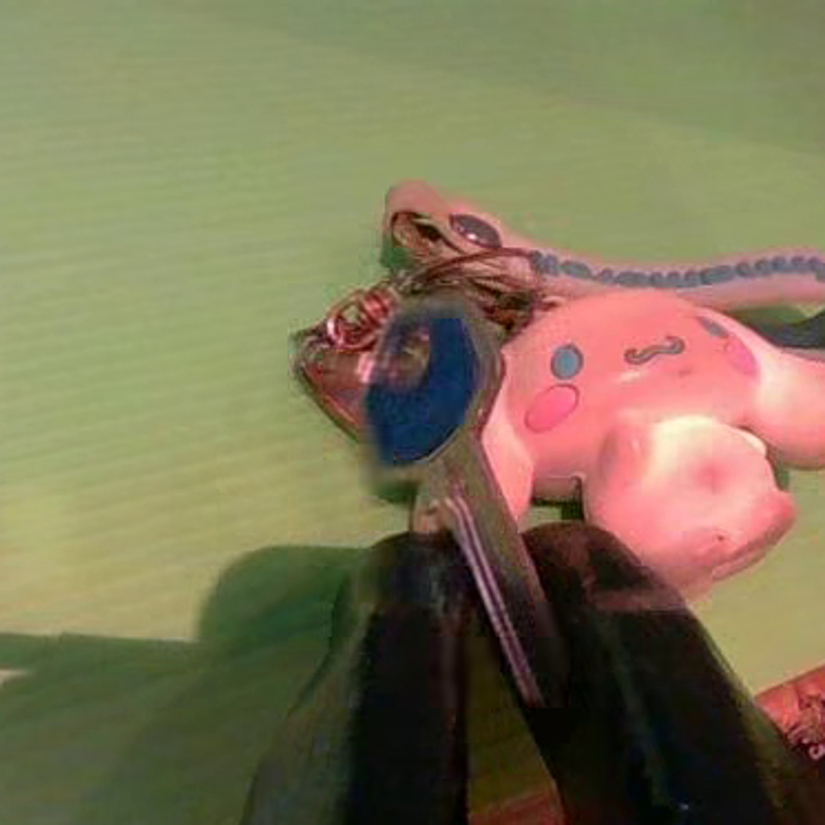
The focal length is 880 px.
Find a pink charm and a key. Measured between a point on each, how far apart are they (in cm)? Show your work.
Pink charm: pixel (646, 408), depth ≈ 11.4 cm
Key: pixel (436, 366), depth ≈ 11.9 cm
Gap in the image plane ≈ 2.8 cm
Depth gap = 11.9 - 11.4 = 0.5 cm
Straight-line distance = √(gap in the image plane² + depth gap²) = √(2.8² + 0.5²) = 2.8 cm
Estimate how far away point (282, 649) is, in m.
0.10
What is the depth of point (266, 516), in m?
0.11
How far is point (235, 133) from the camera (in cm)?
14.3
